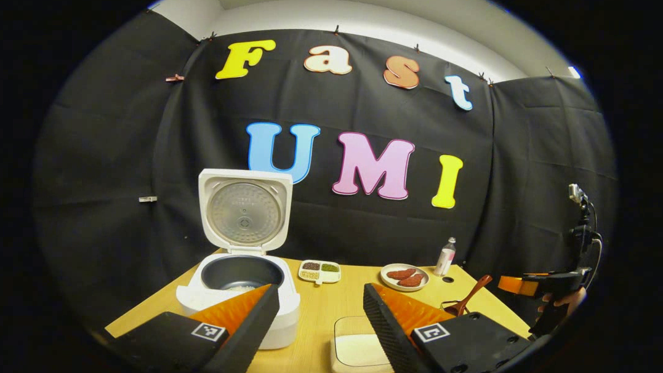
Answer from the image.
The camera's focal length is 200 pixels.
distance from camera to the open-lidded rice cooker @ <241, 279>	0.47 m
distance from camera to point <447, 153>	0.84 m
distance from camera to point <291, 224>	0.85 m
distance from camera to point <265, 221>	0.49 m
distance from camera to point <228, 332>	0.06 m
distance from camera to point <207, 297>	0.23 m
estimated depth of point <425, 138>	0.84 m
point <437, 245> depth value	0.88 m
